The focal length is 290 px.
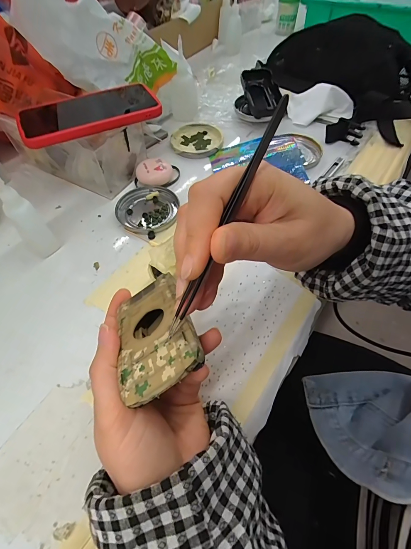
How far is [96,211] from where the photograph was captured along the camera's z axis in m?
0.38

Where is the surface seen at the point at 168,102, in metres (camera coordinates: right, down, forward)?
(-0.062, -0.286, 0.484)

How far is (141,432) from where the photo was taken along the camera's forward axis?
156mm

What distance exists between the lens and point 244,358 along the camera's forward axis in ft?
0.87

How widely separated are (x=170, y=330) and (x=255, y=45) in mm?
784

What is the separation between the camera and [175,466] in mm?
160

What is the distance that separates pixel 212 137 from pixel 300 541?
1.806ft

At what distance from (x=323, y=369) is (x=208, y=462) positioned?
325 millimetres

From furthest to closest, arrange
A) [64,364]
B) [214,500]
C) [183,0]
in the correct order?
[183,0] → [64,364] → [214,500]

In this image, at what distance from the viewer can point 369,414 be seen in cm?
34.9

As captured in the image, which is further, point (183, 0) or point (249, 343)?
point (183, 0)

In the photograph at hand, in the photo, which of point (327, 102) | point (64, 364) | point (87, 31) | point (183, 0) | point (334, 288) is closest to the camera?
point (334, 288)

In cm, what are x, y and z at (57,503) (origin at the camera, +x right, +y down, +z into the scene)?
(-10.7, 16.4, 20.9)

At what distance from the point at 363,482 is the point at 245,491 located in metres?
0.15

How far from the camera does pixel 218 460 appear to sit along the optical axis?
6.24 inches

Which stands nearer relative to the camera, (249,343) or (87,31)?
(249,343)

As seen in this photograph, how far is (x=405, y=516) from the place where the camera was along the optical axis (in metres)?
0.20

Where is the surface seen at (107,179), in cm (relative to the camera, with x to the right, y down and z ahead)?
(-12.5, -12.1, 37.0)

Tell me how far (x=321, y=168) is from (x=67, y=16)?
39.3 cm

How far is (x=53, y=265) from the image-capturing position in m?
0.33

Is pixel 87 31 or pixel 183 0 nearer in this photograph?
pixel 87 31

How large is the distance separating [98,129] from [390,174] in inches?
15.65

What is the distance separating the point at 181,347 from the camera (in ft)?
0.51
